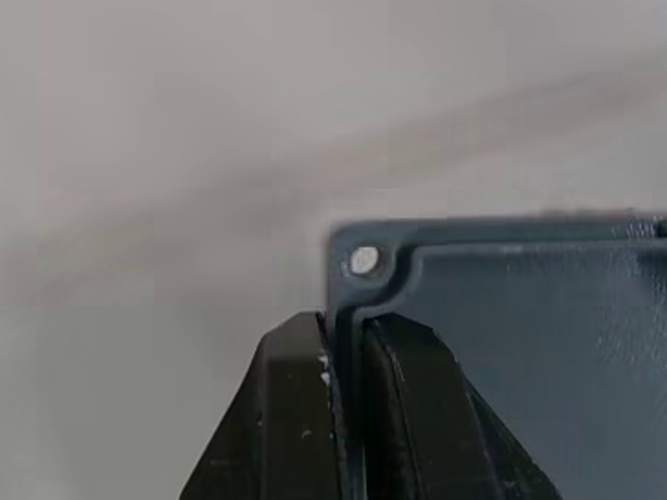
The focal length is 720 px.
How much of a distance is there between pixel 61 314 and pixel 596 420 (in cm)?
11.6

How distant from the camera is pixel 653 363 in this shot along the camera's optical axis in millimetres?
104

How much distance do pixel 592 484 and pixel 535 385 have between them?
1.7cm

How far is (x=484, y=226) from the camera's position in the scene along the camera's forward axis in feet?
0.295

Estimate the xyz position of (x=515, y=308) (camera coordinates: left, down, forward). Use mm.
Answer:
(-25, 8, 101)

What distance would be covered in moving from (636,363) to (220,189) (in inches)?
4.35

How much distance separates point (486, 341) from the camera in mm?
101

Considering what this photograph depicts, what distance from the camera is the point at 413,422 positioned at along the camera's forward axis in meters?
0.068

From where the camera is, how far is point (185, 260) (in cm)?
17.3

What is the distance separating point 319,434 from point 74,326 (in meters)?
0.112

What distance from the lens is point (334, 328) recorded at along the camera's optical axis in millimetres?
90

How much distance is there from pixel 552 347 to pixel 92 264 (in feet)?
0.363

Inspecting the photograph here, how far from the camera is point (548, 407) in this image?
103 millimetres

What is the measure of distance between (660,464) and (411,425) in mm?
55

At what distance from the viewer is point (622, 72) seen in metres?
0.221

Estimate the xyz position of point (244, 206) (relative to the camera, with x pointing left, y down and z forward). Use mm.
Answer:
(23, -11, 182)

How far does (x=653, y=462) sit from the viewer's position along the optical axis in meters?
0.105

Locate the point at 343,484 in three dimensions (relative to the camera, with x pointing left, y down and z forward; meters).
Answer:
(-0.001, 0.020, 0.062)
